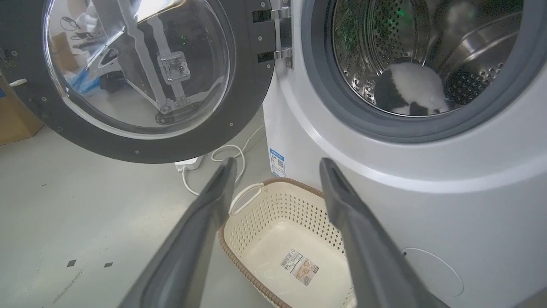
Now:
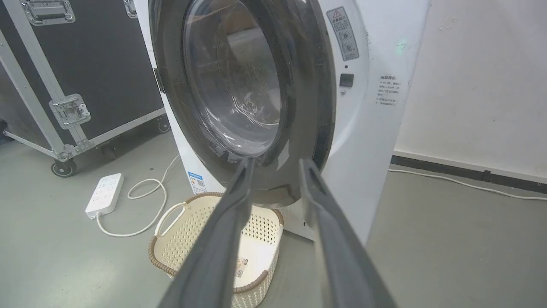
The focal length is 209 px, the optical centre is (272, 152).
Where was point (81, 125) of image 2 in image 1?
[181, 82]
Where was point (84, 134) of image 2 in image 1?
[183, 92]
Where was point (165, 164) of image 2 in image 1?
[248, 133]
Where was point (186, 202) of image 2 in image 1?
[263, 184]
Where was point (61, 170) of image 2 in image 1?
[162, 120]
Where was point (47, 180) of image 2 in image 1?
hidden
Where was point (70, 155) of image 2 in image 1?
[170, 109]
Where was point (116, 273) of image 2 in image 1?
hidden
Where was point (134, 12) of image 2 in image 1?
out of view
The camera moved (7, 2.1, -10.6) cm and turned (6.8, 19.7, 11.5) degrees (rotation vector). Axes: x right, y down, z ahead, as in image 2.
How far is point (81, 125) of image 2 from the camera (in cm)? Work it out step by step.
In image 1: (181, 82)
Lens distortion: too large to triangulate
Depth ~ 91.9 cm
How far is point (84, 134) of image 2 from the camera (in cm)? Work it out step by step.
In image 1: (183, 92)
Lens distortion: too large to triangulate
Depth ~ 93.7 cm
